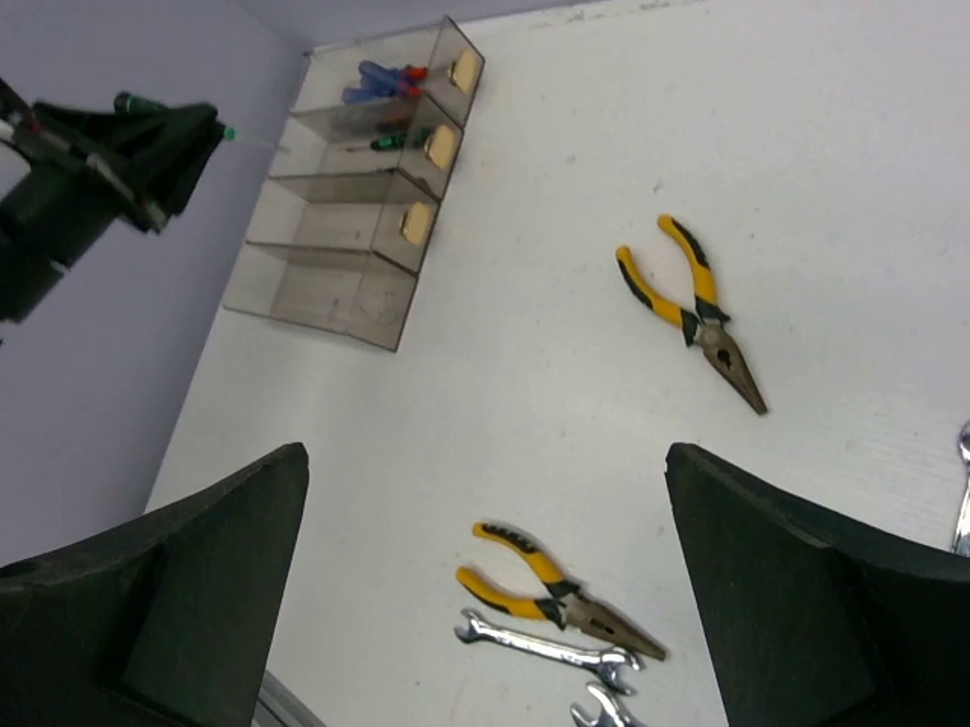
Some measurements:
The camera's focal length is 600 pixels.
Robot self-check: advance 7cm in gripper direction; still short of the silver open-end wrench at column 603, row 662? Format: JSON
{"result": false}
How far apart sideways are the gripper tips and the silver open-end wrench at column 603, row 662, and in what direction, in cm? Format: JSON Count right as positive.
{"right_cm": 7.7}
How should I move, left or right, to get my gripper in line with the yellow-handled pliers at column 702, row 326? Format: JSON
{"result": "right"}
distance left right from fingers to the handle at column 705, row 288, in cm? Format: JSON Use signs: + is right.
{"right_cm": 15.1}
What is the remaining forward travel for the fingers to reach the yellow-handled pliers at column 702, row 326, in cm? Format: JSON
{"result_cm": 20.8}
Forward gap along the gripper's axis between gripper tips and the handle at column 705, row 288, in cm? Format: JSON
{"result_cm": 23.1}
